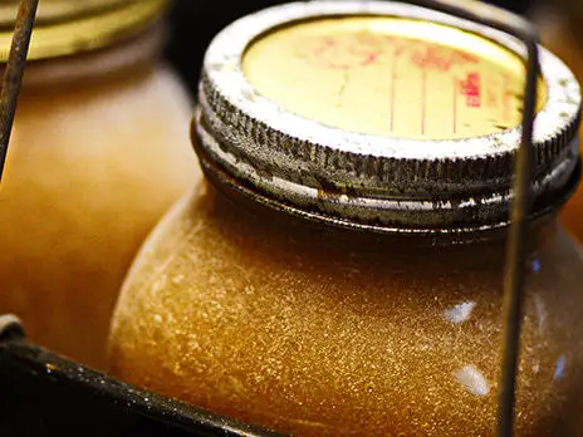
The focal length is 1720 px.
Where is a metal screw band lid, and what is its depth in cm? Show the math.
Position in the image: (359, 143)
Edge pixels: (201, 94), (578, 151)
Size in pixels = √((578 − 201)² + (151 − 94)²) = 381 px
Actual size ≈ 7.0 cm
Depth = focal length × actual size ÷ size in pixels = 1720 × 7.0 ÷ 381 = 31.6 cm
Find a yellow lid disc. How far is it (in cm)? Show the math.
Position in the image: (391, 77)
Edge pixels: (243, 62), (544, 94)
Size in pixels = √((544 − 243)² + (94 − 62)²) = 303 px
Actual size ≈ 6.0 cm
Depth = focal length × actual size ÷ size in pixels = 1720 × 6.0 ÷ 303 = 34.1 cm
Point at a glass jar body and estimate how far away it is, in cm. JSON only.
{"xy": [354, 328], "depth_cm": 31.9}
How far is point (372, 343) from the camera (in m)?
0.32
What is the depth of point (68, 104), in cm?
39.5
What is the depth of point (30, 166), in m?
0.38
